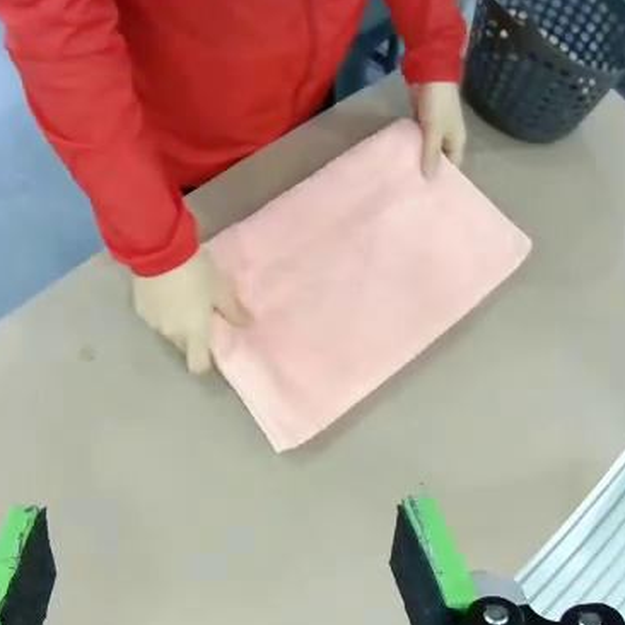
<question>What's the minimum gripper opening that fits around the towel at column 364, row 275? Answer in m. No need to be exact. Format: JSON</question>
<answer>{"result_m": 0.25}</answer>
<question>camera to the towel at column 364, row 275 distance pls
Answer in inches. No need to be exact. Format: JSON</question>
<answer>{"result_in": 28}</answer>
